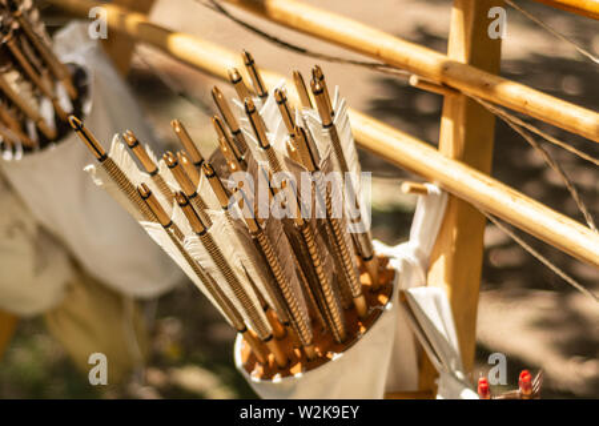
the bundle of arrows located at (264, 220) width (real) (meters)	0.15
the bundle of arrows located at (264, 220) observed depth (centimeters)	81
